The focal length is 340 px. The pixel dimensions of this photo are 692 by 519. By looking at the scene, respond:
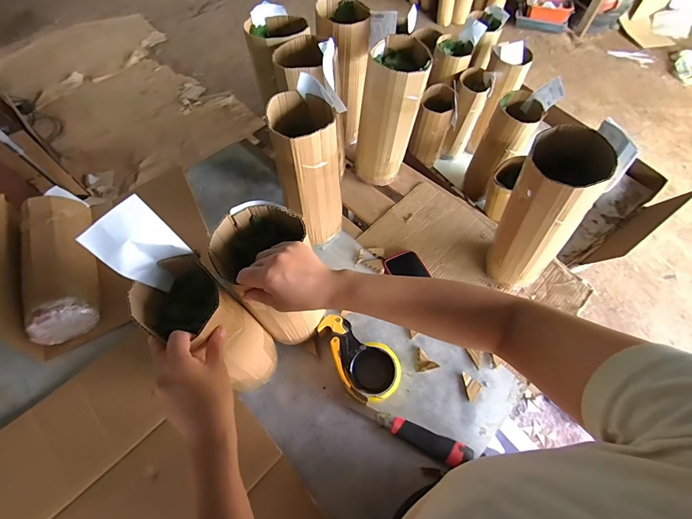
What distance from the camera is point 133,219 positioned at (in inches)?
14.60

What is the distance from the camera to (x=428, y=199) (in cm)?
82.1

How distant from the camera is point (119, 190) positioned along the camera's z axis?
190.4cm

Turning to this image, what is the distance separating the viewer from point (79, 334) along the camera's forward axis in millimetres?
662

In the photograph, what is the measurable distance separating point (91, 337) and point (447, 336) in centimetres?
74.0

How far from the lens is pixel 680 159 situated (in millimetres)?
1738

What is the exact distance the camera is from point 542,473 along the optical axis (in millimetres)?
215

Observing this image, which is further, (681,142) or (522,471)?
(681,142)

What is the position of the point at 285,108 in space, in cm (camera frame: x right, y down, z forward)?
(-10.3, -25.9, 57.5)

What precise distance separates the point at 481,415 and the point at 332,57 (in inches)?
27.03

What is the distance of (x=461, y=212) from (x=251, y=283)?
59.4cm

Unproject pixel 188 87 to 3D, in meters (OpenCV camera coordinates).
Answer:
(-1.053, -1.146, 2.236)

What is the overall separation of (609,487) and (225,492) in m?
0.289

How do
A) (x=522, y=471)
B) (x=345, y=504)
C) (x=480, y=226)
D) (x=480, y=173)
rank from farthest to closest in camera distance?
(x=480, y=173), (x=480, y=226), (x=345, y=504), (x=522, y=471)

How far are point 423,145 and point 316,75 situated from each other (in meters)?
0.700

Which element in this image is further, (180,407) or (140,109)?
(140,109)

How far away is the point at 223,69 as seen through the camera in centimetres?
222.9

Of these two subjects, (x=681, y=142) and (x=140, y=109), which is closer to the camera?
(x=681, y=142)

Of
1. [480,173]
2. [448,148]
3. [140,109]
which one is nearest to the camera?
[480,173]

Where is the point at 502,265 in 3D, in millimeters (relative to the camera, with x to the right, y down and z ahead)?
(298, 11, 639)

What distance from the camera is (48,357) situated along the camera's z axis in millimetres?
672

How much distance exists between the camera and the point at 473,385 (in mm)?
602

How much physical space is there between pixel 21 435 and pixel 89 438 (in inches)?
5.01
